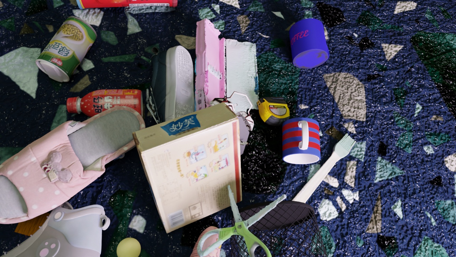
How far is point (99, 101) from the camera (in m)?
0.607
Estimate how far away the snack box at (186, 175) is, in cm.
54.9
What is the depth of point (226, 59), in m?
0.684
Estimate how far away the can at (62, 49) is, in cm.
66.3
